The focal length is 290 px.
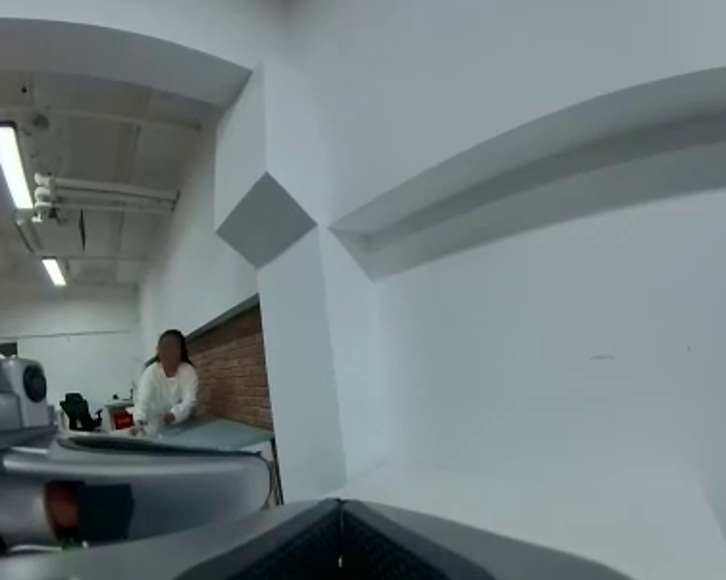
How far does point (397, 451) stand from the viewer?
786 mm

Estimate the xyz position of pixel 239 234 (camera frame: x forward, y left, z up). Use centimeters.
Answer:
(96.9, 41.8, 20.3)

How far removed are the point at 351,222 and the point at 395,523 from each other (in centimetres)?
80.9

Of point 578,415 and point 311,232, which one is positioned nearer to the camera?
point 578,415

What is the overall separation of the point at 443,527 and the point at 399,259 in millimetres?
810

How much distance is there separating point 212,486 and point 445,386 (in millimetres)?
716

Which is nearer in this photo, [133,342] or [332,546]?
[332,546]

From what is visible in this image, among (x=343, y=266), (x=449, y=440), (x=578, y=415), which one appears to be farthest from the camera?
(x=343, y=266)

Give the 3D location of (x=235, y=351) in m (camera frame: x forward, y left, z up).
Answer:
(1.673, 0.788, -0.361)

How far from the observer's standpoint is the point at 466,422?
0.660 m

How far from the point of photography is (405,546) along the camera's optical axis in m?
0.060

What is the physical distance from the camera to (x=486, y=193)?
2.286ft

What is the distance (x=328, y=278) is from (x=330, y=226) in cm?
15.7

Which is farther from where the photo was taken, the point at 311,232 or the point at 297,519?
the point at 311,232

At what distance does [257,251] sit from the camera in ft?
3.311

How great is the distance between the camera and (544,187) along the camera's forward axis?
60.5 cm

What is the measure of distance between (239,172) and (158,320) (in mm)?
3024

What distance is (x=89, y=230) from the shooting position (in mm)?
3031

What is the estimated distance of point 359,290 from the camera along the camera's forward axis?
872 millimetres

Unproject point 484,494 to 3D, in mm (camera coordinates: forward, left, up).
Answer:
(524, -284, -440)

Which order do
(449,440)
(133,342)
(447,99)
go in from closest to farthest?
(447,99) → (449,440) → (133,342)

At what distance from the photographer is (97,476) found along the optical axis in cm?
5.4

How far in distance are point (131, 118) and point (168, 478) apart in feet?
9.217
